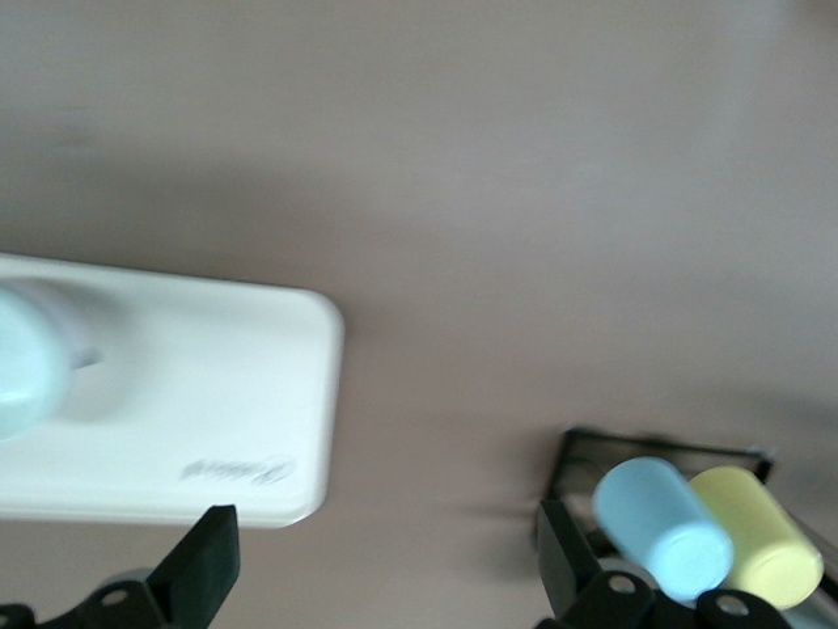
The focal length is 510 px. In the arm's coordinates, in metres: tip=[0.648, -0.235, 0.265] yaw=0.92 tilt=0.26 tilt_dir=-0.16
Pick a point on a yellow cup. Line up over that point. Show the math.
Yellow cup: pixel (778, 566)
Spot straight below the gripper: (368, 292)
Error right in the image: about 0.275 m
Error up in the image: about -0.169 m
Image right, in the arm's axes = (cos(yaw), sin(yaw)) = (cos(0.92), sin(0.92)) = (0.606, 0.796)
Image up, in the arm's axes = (-sin(yaw), cos(yaw)) = (-0.796, 0.606)
Move = error right * image right + error up * image up = 0.275 * (0.606, 0.796) + (-0.169) * (-0.796, 0.606) = (0.301, 0.116) m
New position = tip + move = (0.648, -0.235) + (0.301, 0.116) = (0.949, -0.119) m
Distance to move = sqrt(0.301^2 + 0.116^2) = 0.323 m
Already lined up (within 0.02 m)? 0.323 >= 0.02, so no
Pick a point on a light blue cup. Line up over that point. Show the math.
Light blue cup: pixel (650, 514)
Spot straight below the gripper: (368, 292)
Error right in the image: about 0.187 m
Error up in the image: about -0.133 m
Image right, in the arm's axes = (cos(yaw), sin(yaw)) = (cos(0.92), sin(0.92)) = (0.606, 0.796)
Image up, in the arm's axes = (-sin(yaw), cos(yaw)) = (-0.796, 0.606)
Move = error right * image right + error up * image up = 0.187 * (0.606, 0.796) + (-0.133) * (-0.796, 0.606) = (0.219, 0.068) m
New position = tip + move = (0.648, -0.235) + (0.219, 0.068) = (0.867, -0.167) m
Distance to move = sqrt(0.219^2 + 0.068^2) = 0.229 m
Already lined up (within 0.02 m)? 0.229 >= 0.02, so no
